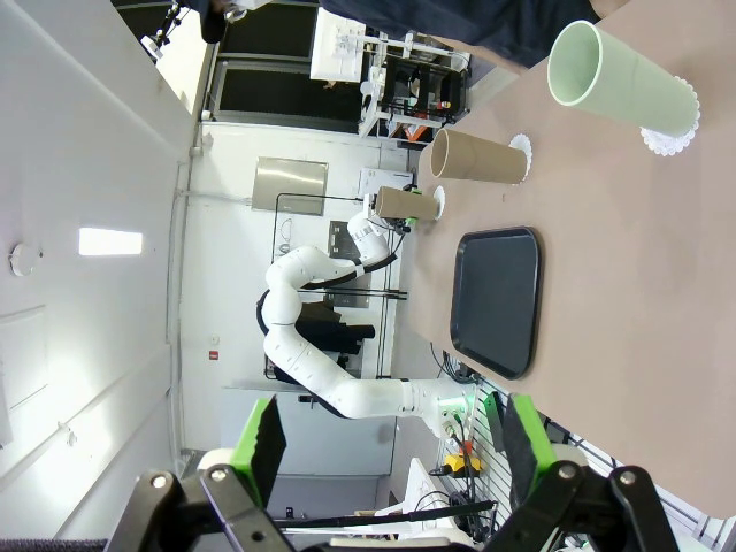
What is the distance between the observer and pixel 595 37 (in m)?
0.302

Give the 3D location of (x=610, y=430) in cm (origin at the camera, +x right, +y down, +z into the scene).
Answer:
(30.3, 18.1, 43.5)

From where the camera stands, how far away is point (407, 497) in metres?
1.393

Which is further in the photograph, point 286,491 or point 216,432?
point 286,491

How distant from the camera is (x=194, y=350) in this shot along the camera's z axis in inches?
181.86

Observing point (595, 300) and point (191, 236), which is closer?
point (595, 300)

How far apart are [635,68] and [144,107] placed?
144.15 inches

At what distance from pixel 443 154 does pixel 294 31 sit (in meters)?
4.956

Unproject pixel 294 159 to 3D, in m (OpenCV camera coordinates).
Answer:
(-0.861, -1.483, 4.562)

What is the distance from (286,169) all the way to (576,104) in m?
4.549

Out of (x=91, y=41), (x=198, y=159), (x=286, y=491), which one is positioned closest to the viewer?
(x=91, y=41)

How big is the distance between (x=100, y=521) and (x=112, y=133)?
2973 millimetres

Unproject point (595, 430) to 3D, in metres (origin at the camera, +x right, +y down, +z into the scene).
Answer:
(0.297, 0.189, 0.463)

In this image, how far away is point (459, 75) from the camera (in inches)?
122.16

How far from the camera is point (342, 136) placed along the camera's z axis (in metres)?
4.608

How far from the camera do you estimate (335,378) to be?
1.098m

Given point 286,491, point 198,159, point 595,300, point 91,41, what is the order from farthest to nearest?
point 286,491
point 198,159
point 91,41
point 595,300

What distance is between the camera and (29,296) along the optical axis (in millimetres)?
1702

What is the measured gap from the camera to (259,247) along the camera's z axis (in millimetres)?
4593

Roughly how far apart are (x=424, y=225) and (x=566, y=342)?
74.7cm

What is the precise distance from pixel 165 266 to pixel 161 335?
754 mm

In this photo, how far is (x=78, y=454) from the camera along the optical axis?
2167mm
